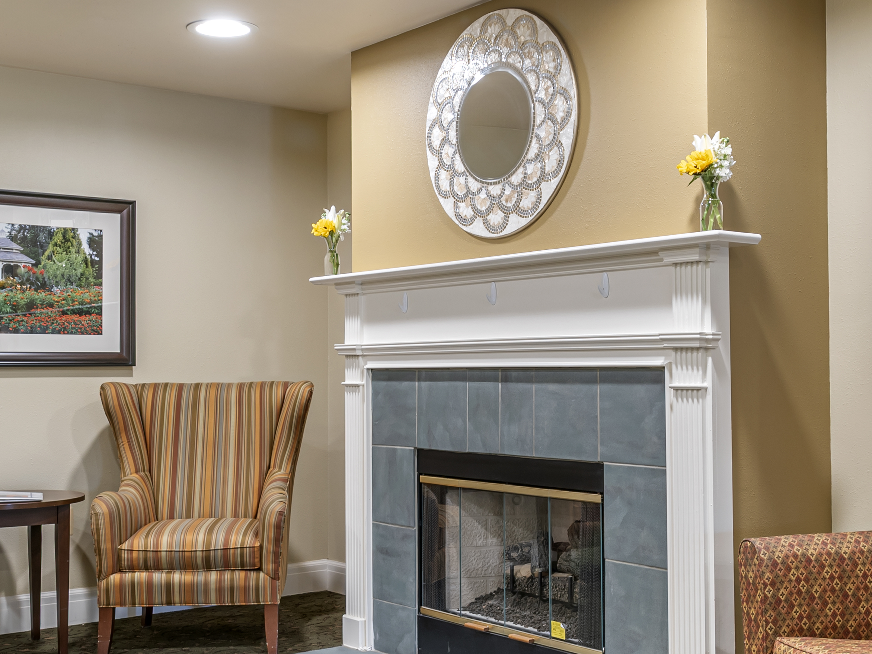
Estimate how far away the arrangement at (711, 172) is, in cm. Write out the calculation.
Edge pixels: (718, 131), (701, 229)
True span ~ 28.7 cm
Span in the image = sqrt((718 - 701)**2 + (229 - 131)**2) = 99 px
Focal length ~ 1100 px
Depth = focal length * true span / span in the image = 1100 * 28.7 / 99 = 318.9 cm
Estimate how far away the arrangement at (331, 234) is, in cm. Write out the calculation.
Edge pixels: (347, 210), (328, 273)
True span ~ 27.5 cm
Span in the image = sqrt((347 - 328)**2 + (273 - 210)**2) = 66 px
Depth = focal length * true span / span in the image = 1100 * 27.5 / 66 = 458.3 cm
